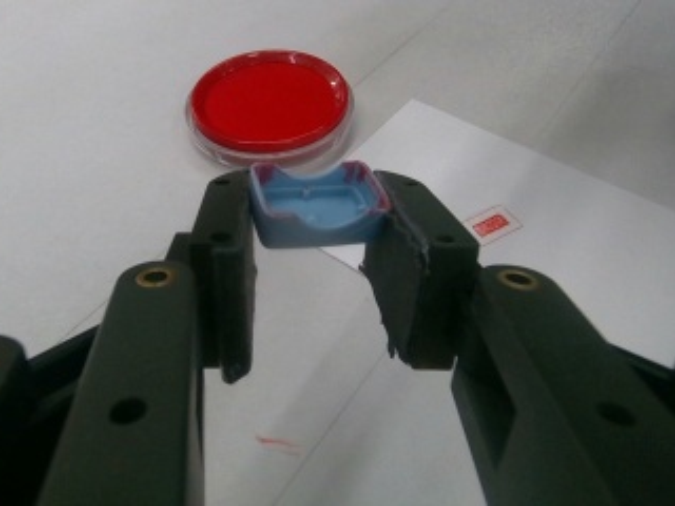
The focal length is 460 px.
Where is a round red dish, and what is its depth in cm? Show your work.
Location: (268, 104)
Endpoints: (190, 102), (349, 102)
Span in pixels = 349 - 190 = 159 px
True span: about 7.4 cm
Distance = focal length * true span / span in pixels = 460 * 7.4 / 159 = 21.4 cm
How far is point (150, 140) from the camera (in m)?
0.23
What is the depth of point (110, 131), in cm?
23.1
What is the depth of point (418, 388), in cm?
14.6
